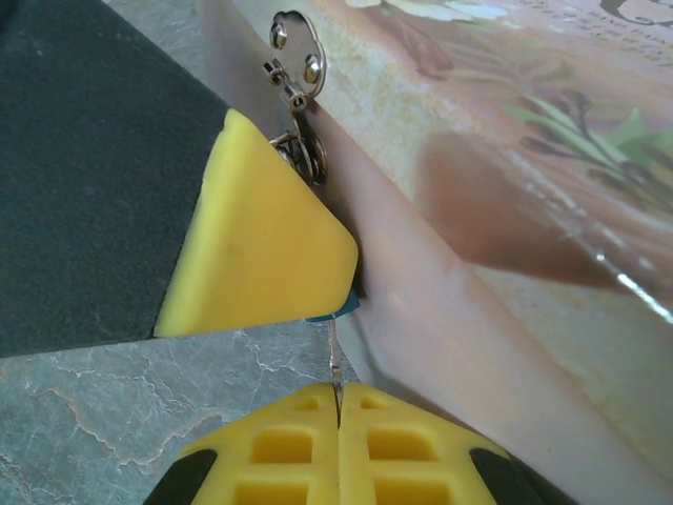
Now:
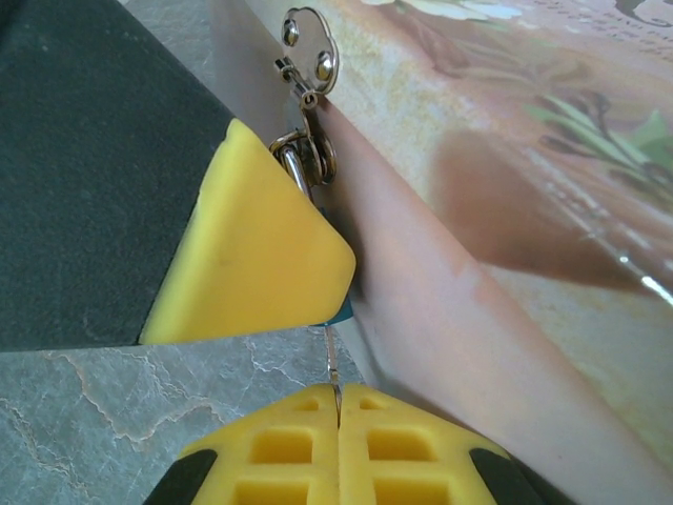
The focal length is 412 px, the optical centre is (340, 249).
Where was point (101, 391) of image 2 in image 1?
[98, 420]
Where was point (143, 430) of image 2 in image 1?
[150, 452]
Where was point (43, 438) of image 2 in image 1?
[37, 479]
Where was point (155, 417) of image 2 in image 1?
[161, 436]
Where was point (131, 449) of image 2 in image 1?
[140, 473]
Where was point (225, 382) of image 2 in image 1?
[232, 388]
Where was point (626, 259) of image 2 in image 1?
moved
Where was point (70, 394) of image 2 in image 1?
[63, 428]
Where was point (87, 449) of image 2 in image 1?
[90, 482]
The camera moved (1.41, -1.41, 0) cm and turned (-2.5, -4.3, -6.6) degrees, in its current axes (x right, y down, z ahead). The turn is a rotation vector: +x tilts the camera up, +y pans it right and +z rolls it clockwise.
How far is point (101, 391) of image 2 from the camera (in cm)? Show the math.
Match in image 1: (98, 420)
Lens distortion: small
With the camera's turn undone = (98, 420) rotated by (2.5, 4.3, 6.6) degrees = (125, 367)
Shift in x = 125 − 101 = 24 px
Pixels from centre = 125 − 340 = -215 px
Depth = (focal length × move right − pixels from centre × move ahead) ÷ shift = (412 × 1.41 − (-215) × 0) ÷ 24 = (580.92 − 0) ÷ 24 = 580.92 ÷ 24 = 24.2 cm
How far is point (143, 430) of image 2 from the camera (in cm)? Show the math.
Match in image 1: (150, 452)
Lens distortion: small
With the camera's turn undone = (150, 452) rotated by (2.5, 4.3, 6.6) degrees = (170, 404)
Shift in x = 170 − 143 = 27 px
Pixels from centre = 170 − 340 = -170 px
Depth = (focal length × move right − pixels from centre × move ahead) ÷ shift = (412 × 1.41 − (-170) × 0) ÷ 27 = (580.92 − 0) ÷ 27 = 580.92 ÷ 27 = 21.5 cm
